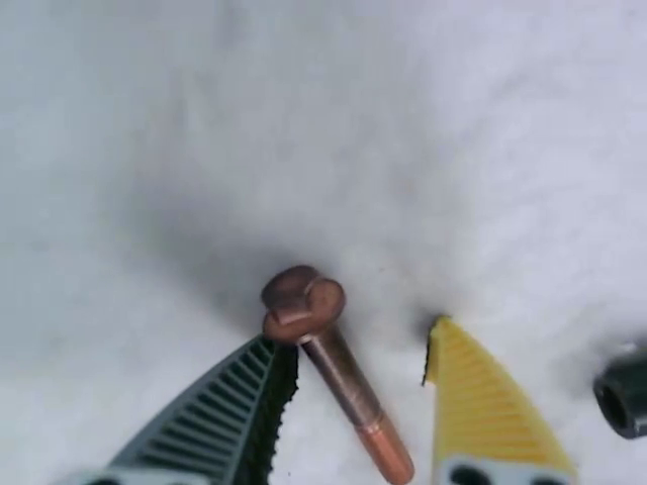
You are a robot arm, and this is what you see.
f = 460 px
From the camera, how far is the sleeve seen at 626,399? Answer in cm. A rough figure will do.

roughly 13 cm

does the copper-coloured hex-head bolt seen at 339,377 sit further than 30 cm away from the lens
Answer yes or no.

no

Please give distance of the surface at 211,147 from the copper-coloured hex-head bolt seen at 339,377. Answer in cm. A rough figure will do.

roughly 6 cm

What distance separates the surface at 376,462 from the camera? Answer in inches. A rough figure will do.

roughly 5 in

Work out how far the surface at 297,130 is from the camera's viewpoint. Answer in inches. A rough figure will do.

roughly 4 in

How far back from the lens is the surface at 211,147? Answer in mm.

roughly 104 mm

